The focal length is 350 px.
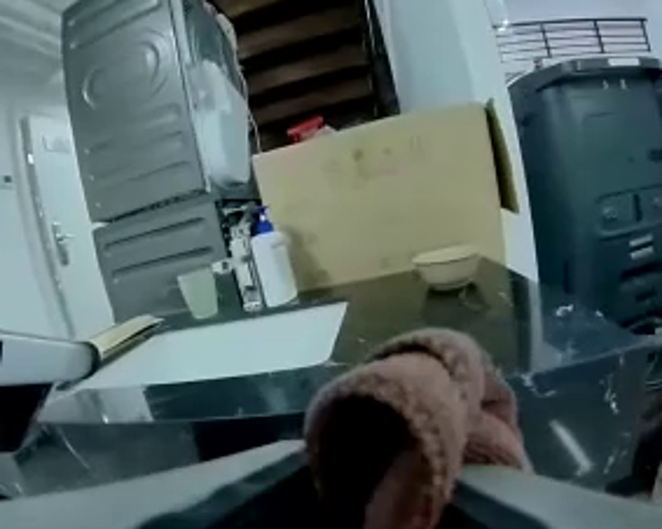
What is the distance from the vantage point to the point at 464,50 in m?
0.839

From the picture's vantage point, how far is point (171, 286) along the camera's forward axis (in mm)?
1106

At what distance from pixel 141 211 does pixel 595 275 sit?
1.481 metres

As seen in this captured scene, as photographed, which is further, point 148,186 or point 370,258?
point 148,186

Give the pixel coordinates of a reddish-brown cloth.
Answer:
(394,441)

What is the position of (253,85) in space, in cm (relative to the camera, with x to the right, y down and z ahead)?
(-52.4, -120.4, 222.4)

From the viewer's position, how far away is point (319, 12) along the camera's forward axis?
74.23 inches

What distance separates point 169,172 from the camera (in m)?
1.045

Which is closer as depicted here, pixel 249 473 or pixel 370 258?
pixel 249 473

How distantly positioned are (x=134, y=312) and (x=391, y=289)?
94.6 centimetres

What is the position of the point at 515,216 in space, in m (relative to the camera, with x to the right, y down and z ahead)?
(0.493, -0.130, 0.875)

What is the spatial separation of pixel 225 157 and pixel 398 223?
63.6 cm

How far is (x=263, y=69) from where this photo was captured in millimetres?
2190

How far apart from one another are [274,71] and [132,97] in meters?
1.417

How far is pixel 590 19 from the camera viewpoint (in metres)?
4.281

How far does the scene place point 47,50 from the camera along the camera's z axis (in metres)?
1.935

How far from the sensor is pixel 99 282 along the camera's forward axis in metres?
2.722

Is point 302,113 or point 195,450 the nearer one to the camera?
point 195,450
